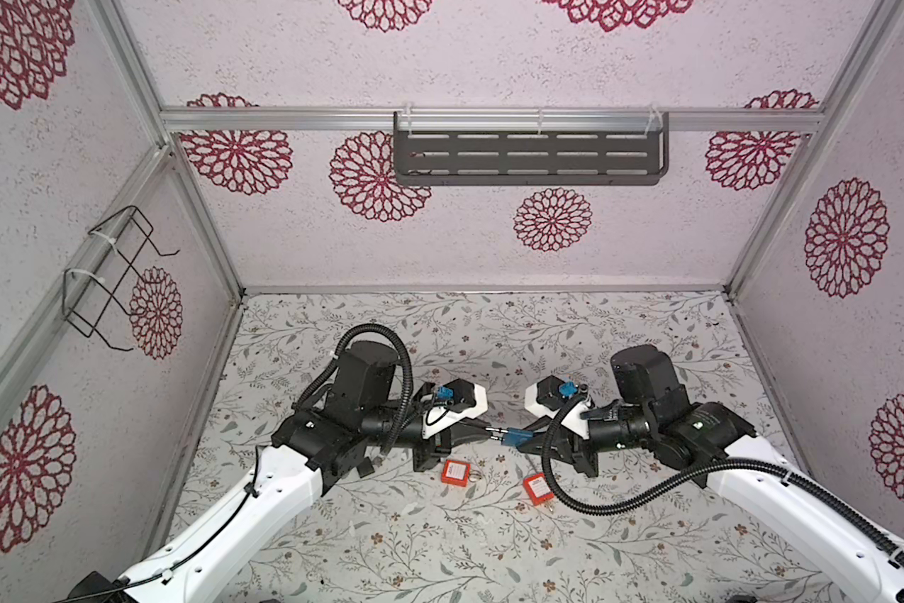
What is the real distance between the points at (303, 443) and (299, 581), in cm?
40.6
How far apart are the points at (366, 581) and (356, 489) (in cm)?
15.5
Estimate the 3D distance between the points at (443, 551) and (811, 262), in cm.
88.8
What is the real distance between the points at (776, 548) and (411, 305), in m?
0.835
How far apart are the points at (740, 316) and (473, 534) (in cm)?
83.9
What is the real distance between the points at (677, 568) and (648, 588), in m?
0.062
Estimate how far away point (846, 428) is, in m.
0.941
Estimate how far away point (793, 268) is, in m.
1.083
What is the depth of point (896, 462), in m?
0.836
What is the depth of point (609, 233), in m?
1.169
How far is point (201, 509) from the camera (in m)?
0.903
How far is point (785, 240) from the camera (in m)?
1.110
